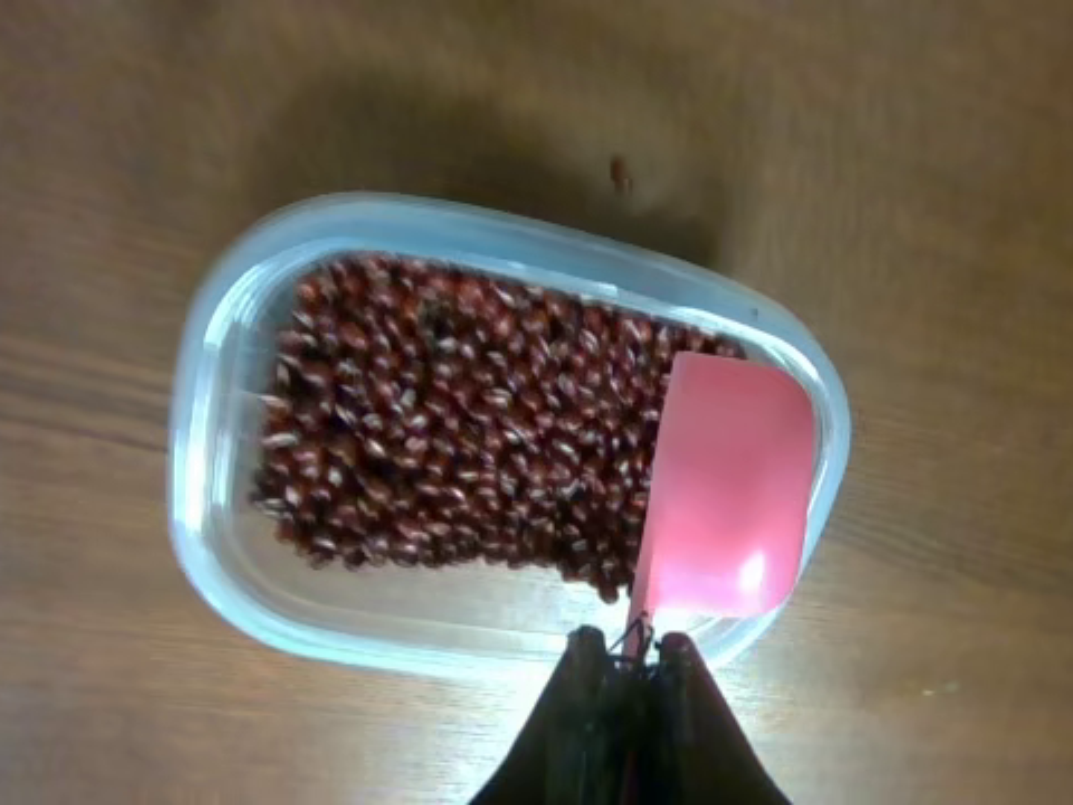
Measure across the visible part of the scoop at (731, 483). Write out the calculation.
Actual size ≈ 4.3 cm
Edge pixels: (710, 613), (751, 363)
Apparent size = sqrt((751 - 710)^2 + (613 - 363)^2) = 253 px
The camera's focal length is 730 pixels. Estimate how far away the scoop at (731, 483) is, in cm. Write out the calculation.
Distance from the camera = focal length * actual size / apparent size = 730 * 4.3 / 253 = 12.4 cm
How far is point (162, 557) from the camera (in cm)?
24.3
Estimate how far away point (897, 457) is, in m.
0.291
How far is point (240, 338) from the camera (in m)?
0.153
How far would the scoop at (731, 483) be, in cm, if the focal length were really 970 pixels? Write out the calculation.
Distance from the camera = focal length * actual size / apparent size = 970 * 4.3 / 253 = 16.5 cm
